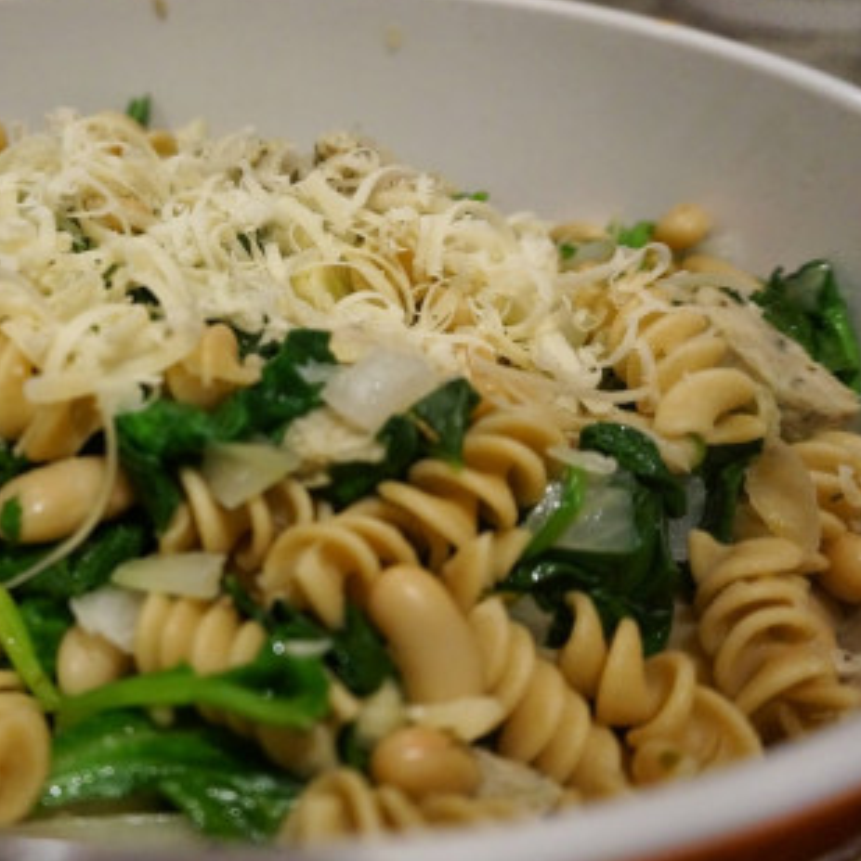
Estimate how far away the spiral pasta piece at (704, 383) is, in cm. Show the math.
Endpoints: (628, 309), (735, 443)
Actual size ~ 2.3 cm
Size in the image = sqrt((735 - 628)**2 + (443 - 309)**2) = 171 px
Focal length ~ 1810 px
Depth = focal length * actual size / size in the image = 1810 * 2.3 / 171 = 24.3 cm
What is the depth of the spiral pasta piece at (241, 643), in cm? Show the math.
Endpoints: (147, 603), (336, 750)
Actual size ~ 2.8 cm
Size in the image = sqrt((336 - 147)**2 + (750 - 603)**2) = 239 px
Depth = focal length * actual size / size in the image = 1810 * 2.8 / 239 = 21.2 cm
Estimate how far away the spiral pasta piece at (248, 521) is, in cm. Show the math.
Endpoints: (180, 507), (313, 521)
Actual size ~ 1.6 cm
Size in the image = sqrt((313 - 180)**2 + (521 - 507)**2) = 134 px
Depth = focal length * actual size / size in the image = 1810 * 1.6 / 134 = 21.6 cm
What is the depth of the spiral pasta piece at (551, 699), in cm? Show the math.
Endpoints: (575, 599), (605, 795)
Actual size ~ 2.3 cm
Size in the image = sqrt((605 - 575)**2 + (795 - 599)**2) = 198 px
Depth = focal length * actual size / size in the image = 1810 * 2.3 / 198 = 21.0 cm
